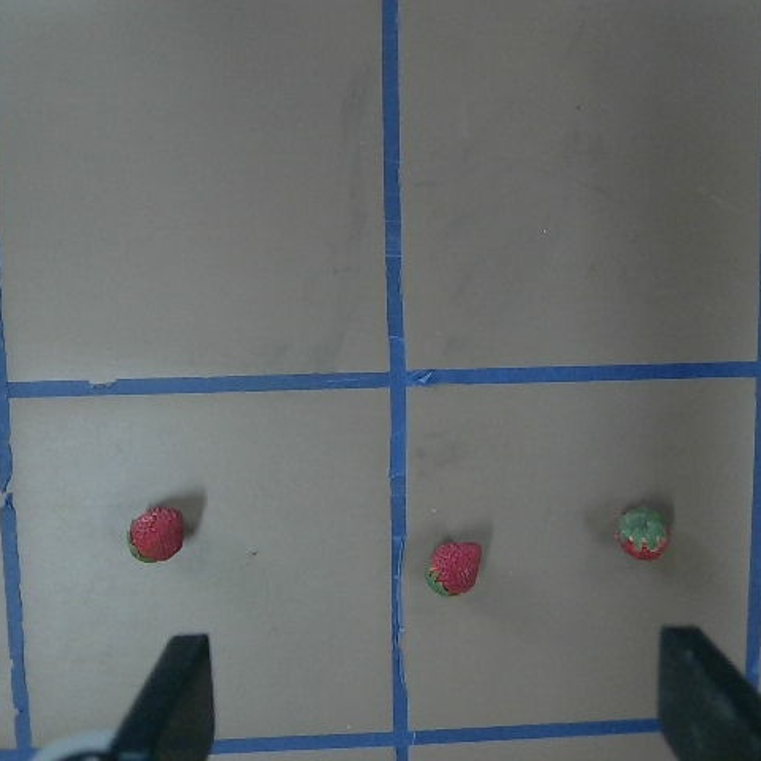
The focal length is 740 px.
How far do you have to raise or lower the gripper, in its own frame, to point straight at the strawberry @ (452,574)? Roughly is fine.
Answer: 0.09 meters down
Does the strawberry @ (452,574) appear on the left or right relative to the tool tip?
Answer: right
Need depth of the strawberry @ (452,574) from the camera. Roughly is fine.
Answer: 0.45 meters
